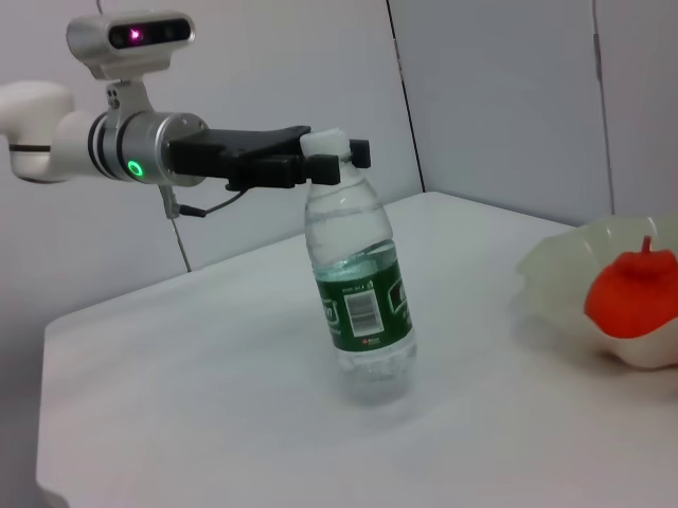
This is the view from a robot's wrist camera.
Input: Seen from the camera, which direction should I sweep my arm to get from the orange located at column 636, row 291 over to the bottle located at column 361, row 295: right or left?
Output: left
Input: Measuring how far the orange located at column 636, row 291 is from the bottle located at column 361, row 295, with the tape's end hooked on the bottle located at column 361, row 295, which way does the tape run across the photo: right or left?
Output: right
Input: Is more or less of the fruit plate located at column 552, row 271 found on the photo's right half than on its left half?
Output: more
